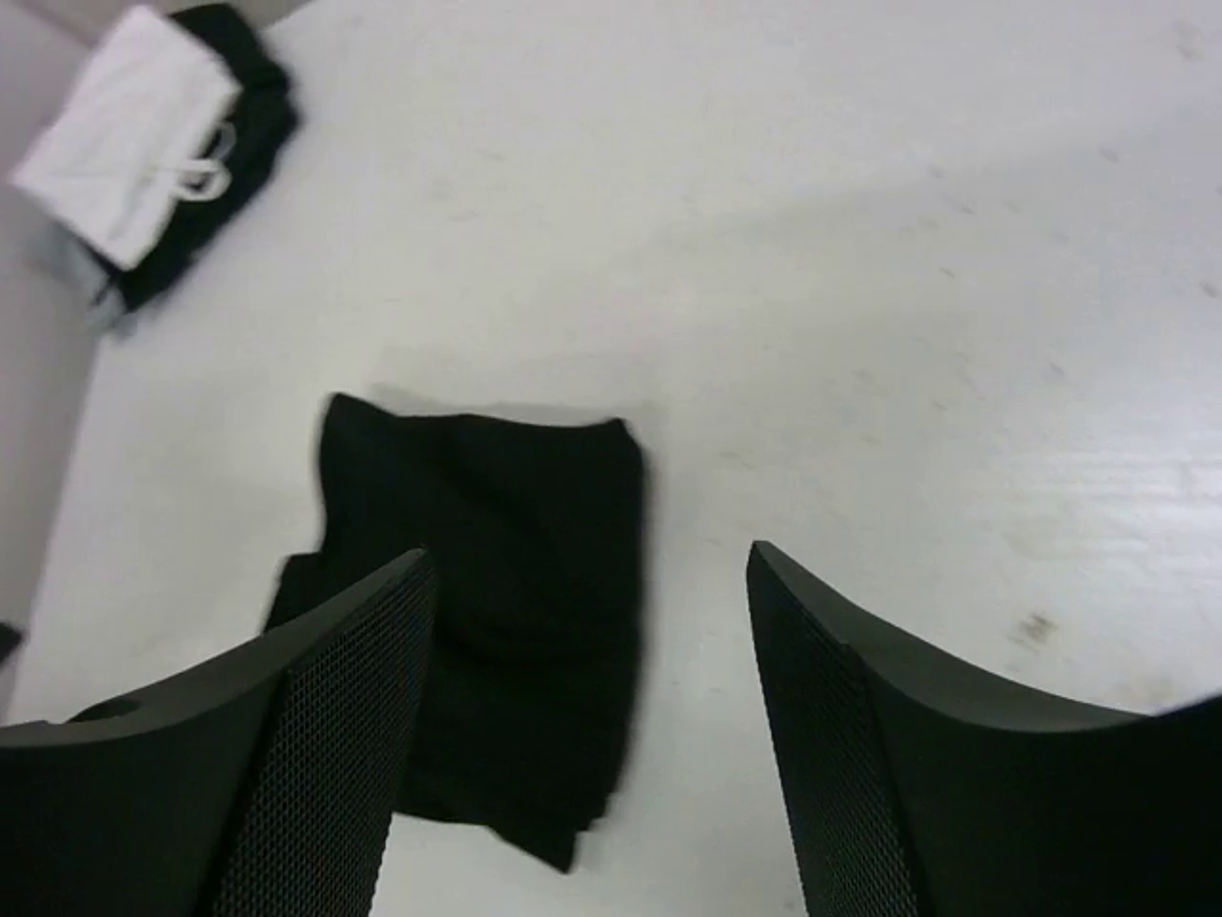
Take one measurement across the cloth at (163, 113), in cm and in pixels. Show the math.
Real size ≈ 17.0 cm
Edges: (75, 231), (211, 50)
Apparent size = √((211 − 75)² + (231 − 50)²) = 226 px
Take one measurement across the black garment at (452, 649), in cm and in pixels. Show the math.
Real size ≈ 17.4 cm
Edges: (429, 819), (484, 417)
Apparent size = √((484 − 429)² + (819 − 417)²) = 406 px
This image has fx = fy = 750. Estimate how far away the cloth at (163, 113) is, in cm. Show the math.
Distance = focal length × real size ÷ apparent size = 750 × 17.0 ÷ 226 = 56.4 cm
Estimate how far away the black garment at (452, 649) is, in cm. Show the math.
Distance = focal length × real size ÷ apparent size = 750 × 17.4 ÷ 406 = 32.1 cm
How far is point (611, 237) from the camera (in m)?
0.34
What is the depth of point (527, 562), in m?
0.31
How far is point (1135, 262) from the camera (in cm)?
22.4
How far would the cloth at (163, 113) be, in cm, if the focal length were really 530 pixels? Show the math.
Distance = focal length × real size ÷ apparent size = 530 × 17.0 ÷ 226 = 39.9 cm
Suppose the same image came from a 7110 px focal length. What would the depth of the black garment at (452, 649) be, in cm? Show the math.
Distance = focal length × real size ÷ apparent size = 7110 × 17.4 ÷ 406 = 304.7 cm
